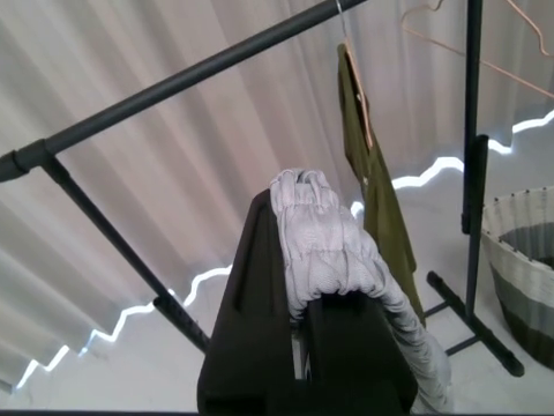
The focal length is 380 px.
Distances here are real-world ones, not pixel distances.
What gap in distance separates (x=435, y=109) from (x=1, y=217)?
175.6cm

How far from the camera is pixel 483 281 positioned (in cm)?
136.2

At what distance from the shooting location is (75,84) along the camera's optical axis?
1.098 metres

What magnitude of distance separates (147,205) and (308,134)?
27.63 inches

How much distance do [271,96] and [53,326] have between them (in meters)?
1.375

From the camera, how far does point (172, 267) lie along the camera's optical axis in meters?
1.673

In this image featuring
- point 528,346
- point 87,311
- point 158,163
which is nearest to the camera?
point 528,346

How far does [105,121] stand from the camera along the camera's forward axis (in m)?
0.513

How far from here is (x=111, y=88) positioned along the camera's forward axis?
114.4cm

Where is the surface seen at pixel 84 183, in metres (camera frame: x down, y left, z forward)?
(-0.088, 0.688, 1.294)

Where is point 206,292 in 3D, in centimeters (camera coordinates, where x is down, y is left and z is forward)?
(40.1, 33.5, 174.2)

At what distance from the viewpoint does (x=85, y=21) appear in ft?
3.312

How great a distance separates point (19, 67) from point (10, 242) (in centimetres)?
66.1

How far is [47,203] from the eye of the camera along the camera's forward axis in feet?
4.252

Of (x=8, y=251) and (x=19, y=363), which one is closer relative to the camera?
(x=8, y=251)

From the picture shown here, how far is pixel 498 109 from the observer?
5.555ft

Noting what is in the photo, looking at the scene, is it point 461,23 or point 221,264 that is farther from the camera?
point 221,264

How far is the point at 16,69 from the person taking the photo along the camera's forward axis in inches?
39.89

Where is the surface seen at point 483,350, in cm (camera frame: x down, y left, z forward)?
(45.1, -64.7, 121.5)

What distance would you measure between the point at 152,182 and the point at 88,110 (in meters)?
0.356

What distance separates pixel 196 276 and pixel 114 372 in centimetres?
54.4

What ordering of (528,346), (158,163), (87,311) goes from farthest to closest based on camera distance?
(87,311), (158,163), (528,346)

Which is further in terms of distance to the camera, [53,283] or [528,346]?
[53,283]
